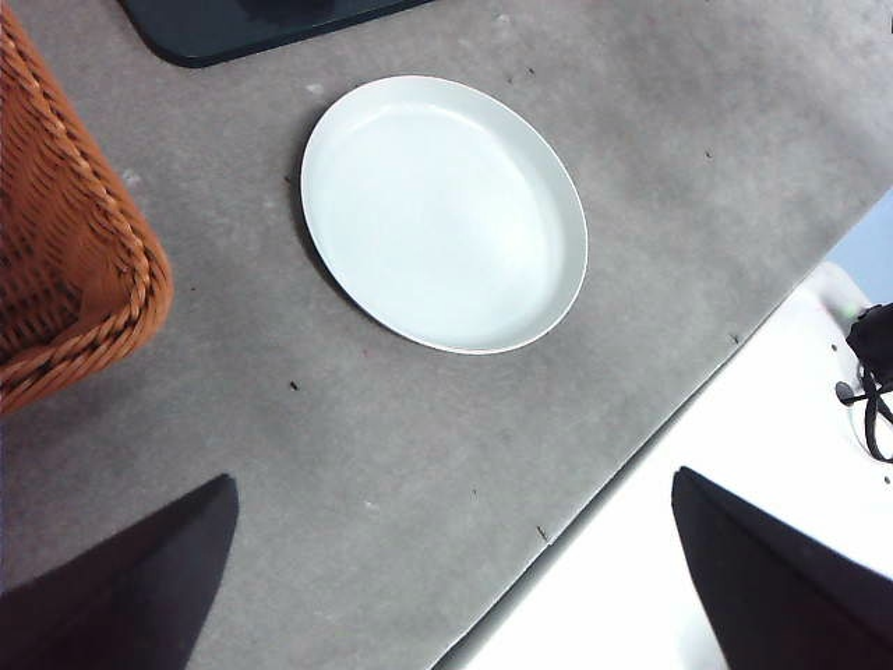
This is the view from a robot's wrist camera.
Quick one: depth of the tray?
Around 37.3 cm.
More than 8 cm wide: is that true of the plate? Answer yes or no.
Yes.
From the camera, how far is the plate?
Around 40.0 cm.
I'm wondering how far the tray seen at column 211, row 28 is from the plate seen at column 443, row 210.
Around 17.0 cm.
